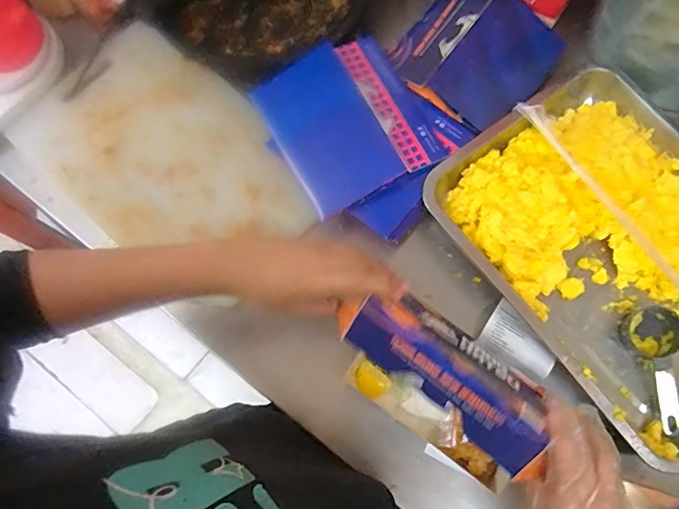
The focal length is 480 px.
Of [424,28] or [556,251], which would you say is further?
[424,28]

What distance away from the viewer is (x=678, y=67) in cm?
53.3

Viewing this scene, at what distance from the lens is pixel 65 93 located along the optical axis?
0.66 metres

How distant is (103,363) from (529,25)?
4.500 feet

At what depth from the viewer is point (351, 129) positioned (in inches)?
22.20

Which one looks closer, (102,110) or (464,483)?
(464,483)

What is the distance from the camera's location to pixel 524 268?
50.2 centimetres

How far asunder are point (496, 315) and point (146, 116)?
0.48 m

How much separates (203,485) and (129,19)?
637mm

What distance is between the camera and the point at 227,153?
60.6 cm

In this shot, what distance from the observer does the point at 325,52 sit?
580 mm

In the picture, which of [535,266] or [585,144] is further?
[585,144]

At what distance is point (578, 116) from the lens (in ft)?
1.87

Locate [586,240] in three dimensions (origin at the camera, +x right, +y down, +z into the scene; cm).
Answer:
(28.8, -1.6, 53.3)

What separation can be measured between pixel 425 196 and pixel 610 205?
0.690ft

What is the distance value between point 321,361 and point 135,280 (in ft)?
0.78

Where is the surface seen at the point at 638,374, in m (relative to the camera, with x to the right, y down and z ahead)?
(0.324, 0.130, 0.480)

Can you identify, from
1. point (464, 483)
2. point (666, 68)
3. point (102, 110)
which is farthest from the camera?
point (102, 110)

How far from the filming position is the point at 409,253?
1.848ft

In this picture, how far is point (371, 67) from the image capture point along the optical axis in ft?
1.89

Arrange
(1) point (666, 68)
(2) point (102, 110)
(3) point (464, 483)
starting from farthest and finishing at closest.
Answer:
(2) point (102, 110) → (1) point (666, 68) → (3) point (464, 483)

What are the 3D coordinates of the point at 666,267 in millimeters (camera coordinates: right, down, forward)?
(361, 14, 495)

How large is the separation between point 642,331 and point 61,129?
722mm
